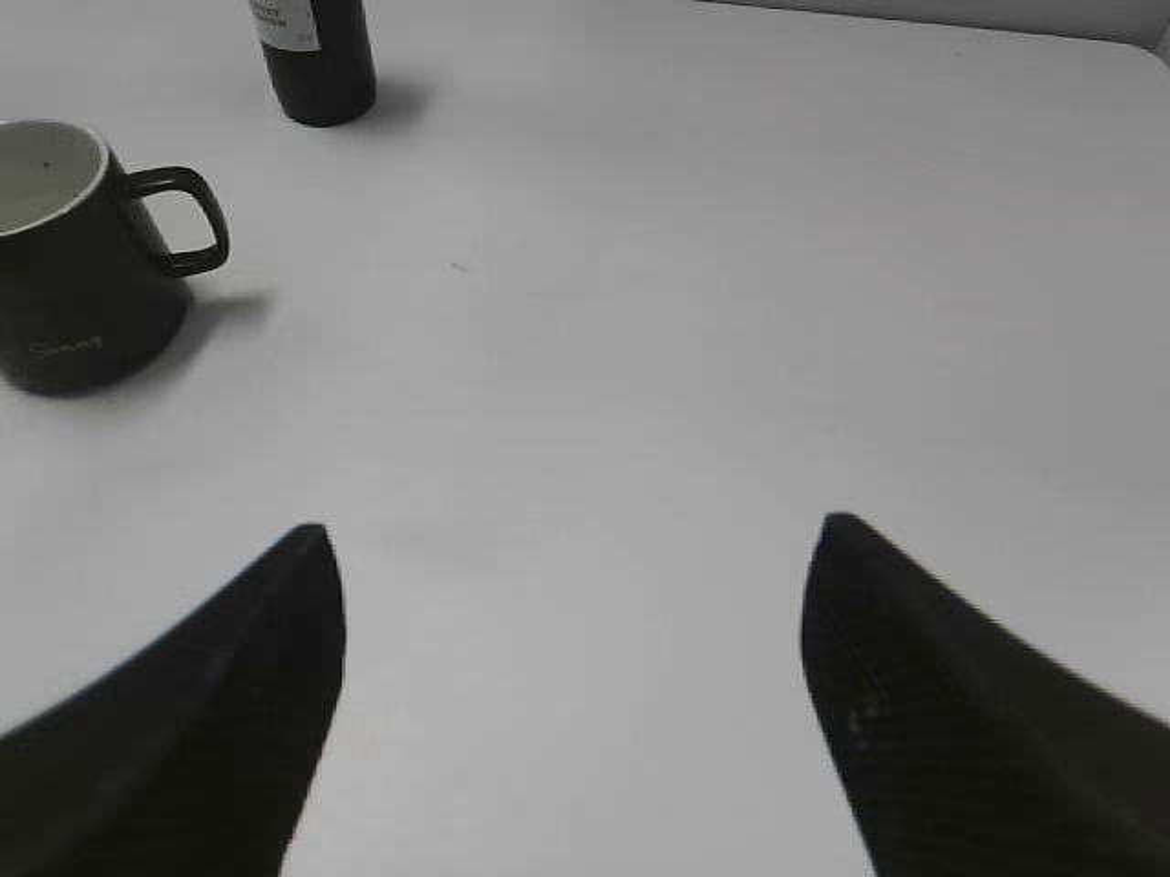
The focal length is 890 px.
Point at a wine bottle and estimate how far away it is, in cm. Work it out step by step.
Location: (313, 55)
Edges: (267, 68), (371, 48)
Span in the image = sqrt((371 - 267)^2 + (68 - 48)^2) = 106 px
True span ≈ 5.8 cm
Depth = focal length * true span / span in the image = 890 * 5.8 / 106 = 48.7 cm
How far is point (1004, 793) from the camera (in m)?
0.073
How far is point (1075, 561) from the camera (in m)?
0.352
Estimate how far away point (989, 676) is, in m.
0.082
